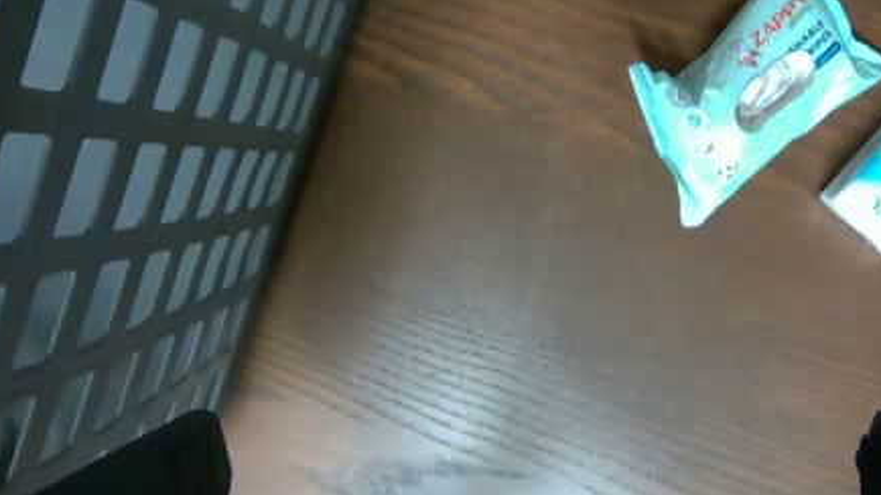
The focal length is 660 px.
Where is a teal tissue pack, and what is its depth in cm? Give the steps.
Position in the image: (786, 65)
Edge pixels: (659, 150), (848, 20)
Size in pixels = √((848 - 659)² + (150 - 20)²) = 229 px
Physical size ≈ 10.3 cm
Distance from the camera = focal length × physical size / size in pixels = 660 × 10.3 / 229 = 29.7 cm
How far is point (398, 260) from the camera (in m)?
0.352
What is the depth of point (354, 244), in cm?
35.3
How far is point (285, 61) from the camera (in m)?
0.272
